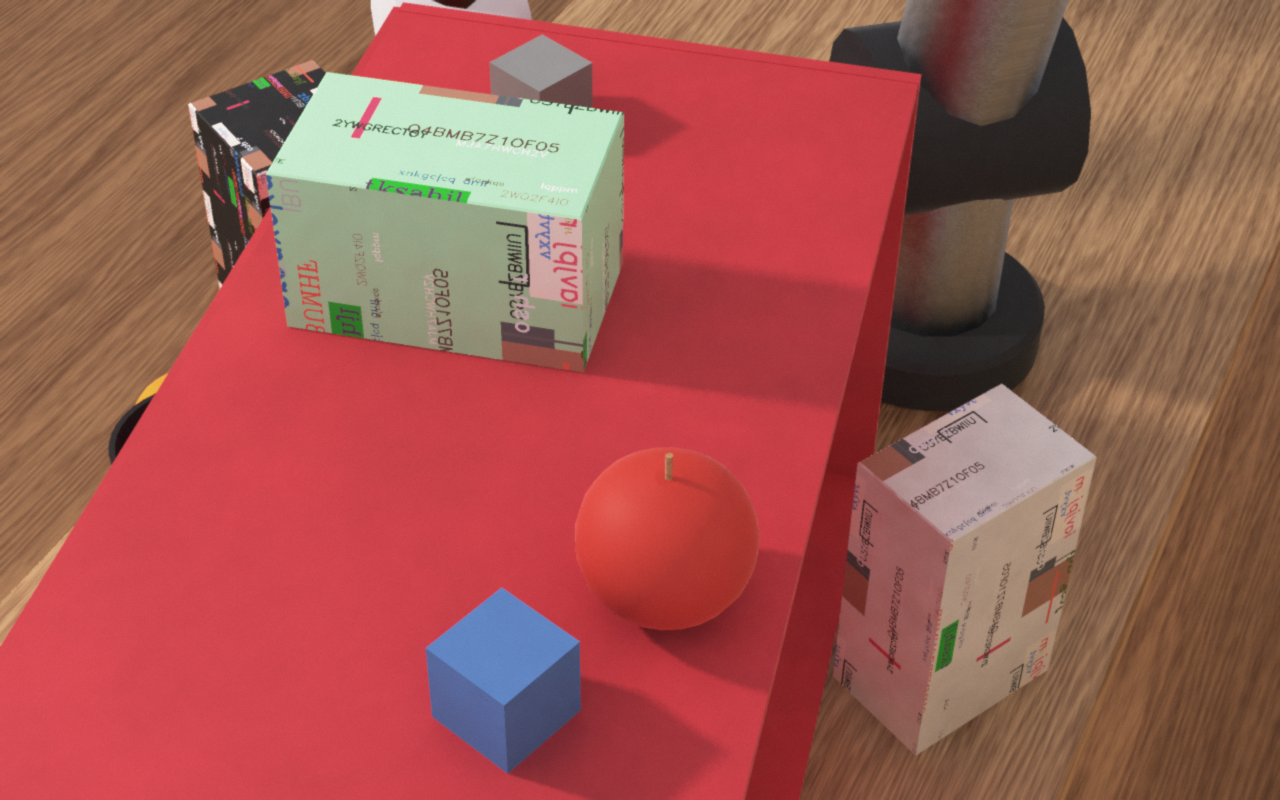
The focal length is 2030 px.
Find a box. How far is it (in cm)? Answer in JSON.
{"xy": [450, 219], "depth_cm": 74.6}
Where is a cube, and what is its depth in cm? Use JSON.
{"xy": [504, 679], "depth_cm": 62.8}
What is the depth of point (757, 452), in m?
0.753
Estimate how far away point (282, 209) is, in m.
0.761
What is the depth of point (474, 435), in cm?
75.8
